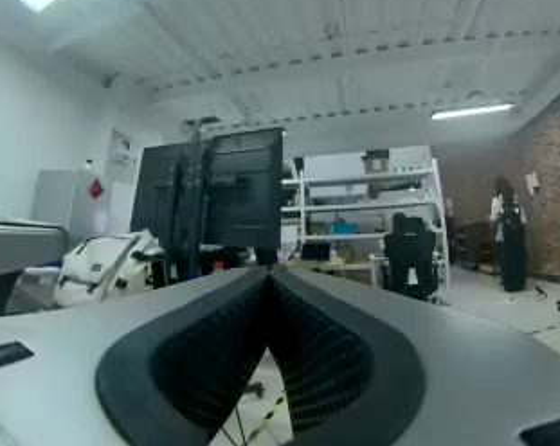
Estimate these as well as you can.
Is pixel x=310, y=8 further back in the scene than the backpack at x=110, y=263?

yes

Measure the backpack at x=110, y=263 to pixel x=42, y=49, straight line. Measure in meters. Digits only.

2.844

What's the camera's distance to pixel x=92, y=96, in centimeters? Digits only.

265.1

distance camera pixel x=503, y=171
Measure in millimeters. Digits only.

4173

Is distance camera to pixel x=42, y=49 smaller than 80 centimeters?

no

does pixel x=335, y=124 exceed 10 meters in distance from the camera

no

